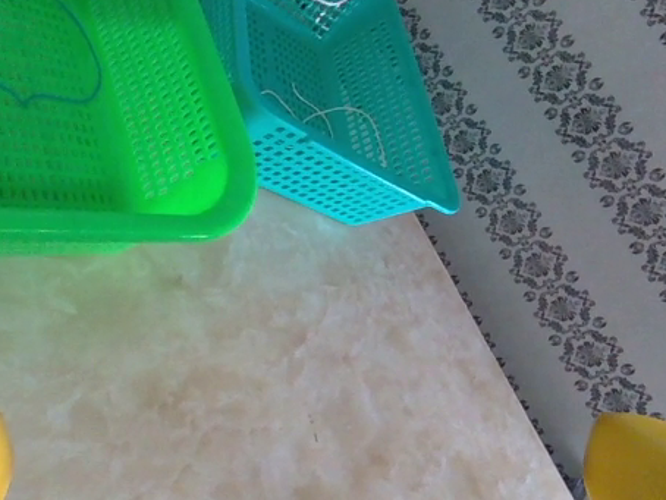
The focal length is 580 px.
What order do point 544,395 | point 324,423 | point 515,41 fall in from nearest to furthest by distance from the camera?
point 324,423 < point 515,41 < point 544,395

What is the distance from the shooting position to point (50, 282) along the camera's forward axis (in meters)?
0.332

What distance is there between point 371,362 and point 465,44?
436 mm

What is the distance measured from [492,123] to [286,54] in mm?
268

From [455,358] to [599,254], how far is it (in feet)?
0.703

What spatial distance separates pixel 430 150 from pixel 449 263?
241mm

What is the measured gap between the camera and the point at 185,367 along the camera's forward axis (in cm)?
37.5

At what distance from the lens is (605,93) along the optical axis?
2.130 ft

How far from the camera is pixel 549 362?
0.729 meters

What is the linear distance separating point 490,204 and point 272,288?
378mm

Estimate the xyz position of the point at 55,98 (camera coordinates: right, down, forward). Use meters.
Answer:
(-0.196, -0.106, 0.389)

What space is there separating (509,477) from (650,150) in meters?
0.373

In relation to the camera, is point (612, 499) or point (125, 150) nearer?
point (612, 499)

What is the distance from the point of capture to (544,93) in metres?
0.685

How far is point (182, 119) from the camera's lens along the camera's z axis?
38.3 centimetres

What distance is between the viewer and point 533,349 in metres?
0.739

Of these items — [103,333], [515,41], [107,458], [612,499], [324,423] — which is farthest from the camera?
[515,41]

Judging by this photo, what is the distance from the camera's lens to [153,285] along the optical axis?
0.385 m

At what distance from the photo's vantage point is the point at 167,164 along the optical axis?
1.267ft

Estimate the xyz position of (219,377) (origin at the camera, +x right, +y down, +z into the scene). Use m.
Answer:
(-0.077, 0.086, 0.390)

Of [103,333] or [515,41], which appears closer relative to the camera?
[103,333]

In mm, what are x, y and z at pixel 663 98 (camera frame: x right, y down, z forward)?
(346, -159, 619)

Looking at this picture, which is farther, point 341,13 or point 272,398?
point 341,13
